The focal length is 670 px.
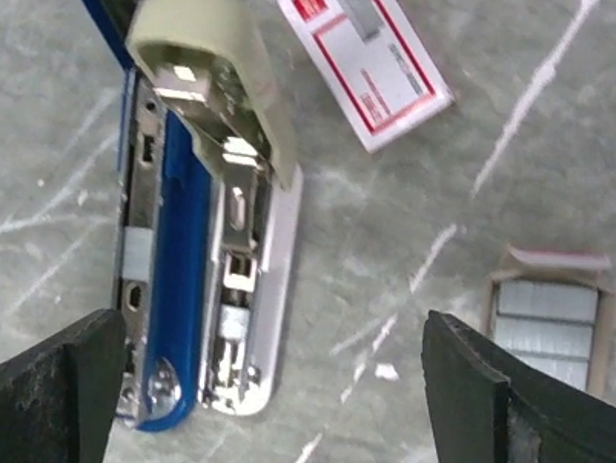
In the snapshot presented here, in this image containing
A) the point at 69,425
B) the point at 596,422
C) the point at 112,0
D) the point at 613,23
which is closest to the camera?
the point at 596,422

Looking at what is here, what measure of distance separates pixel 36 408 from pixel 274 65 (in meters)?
0.188

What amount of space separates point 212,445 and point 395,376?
0.272 feet

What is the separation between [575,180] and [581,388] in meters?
0.076

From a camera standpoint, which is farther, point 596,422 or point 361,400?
point 361,400

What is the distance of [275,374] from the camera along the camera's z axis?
0.272 m

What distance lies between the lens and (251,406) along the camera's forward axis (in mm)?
268

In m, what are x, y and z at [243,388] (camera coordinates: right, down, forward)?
(-0.026, 0.062, 0.262)

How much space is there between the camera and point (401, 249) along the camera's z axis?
25.9 centimetres

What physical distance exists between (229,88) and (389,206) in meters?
0.112

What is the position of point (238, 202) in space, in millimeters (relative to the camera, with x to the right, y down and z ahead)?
(-23, -10, 225)

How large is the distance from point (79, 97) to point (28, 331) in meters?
0.104

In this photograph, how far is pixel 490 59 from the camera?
24.9 centimetres

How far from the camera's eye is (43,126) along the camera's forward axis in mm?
280

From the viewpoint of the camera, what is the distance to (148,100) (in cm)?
24.5

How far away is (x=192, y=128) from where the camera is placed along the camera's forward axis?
0.648ft

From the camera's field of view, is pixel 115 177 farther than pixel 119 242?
Yes

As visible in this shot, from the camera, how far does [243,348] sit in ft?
0.822

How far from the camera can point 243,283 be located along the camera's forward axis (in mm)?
241

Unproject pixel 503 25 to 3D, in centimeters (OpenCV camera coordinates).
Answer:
(7.2, -7.6, 24.7)

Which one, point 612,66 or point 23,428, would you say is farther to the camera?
point 612,66

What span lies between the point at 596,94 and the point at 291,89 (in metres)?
0.113

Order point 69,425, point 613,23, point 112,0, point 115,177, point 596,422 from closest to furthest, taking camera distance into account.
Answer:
point 596,422 → point 69,425 → point 112,0 → point 613,23 → point 115,177
